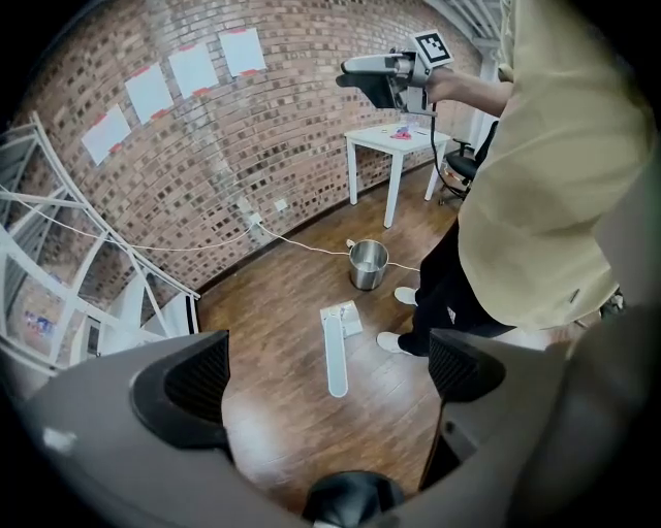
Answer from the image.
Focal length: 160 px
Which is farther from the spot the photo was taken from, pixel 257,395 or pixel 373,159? pixel 373,159
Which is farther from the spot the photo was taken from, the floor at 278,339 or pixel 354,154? pixel 354,154
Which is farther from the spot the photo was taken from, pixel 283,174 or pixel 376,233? pixel 376,233
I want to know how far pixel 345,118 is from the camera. 1.01 m
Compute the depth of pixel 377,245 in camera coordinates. 1.01 m
